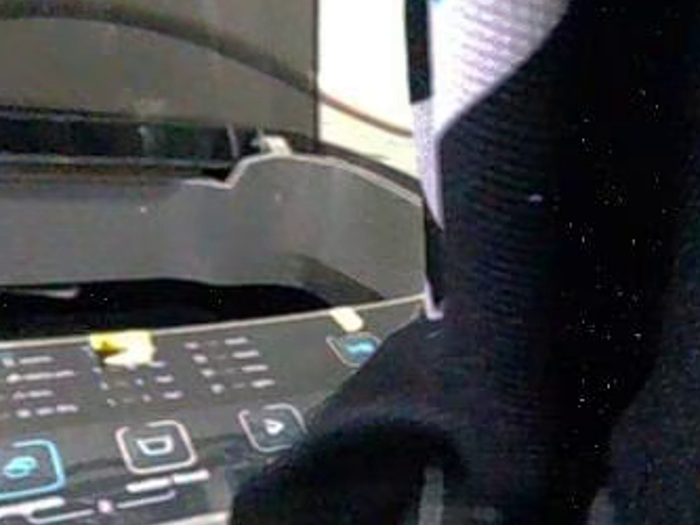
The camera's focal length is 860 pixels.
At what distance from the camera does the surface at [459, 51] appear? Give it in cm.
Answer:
Approximately 7 cm.
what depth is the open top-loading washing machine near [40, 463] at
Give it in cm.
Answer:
Maybe 25 cm.
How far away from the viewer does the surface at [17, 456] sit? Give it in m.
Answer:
It's 0.25 m away.
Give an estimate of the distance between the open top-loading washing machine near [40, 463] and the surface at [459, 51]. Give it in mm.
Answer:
I'd say 220 mm.
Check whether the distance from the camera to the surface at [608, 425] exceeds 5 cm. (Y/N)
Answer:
Y
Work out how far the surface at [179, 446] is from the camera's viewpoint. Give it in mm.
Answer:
The surface at [179, 446] sits about 263 mm away.
